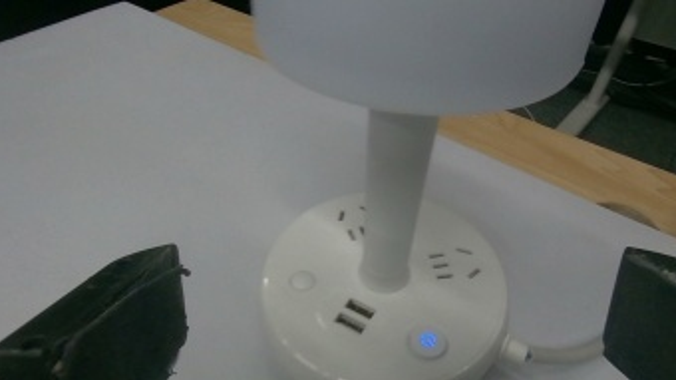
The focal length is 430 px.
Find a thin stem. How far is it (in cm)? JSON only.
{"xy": [396, 199], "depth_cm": 15.8}
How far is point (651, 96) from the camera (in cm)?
166.9
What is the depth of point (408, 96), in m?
0.093
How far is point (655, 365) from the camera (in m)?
0.077
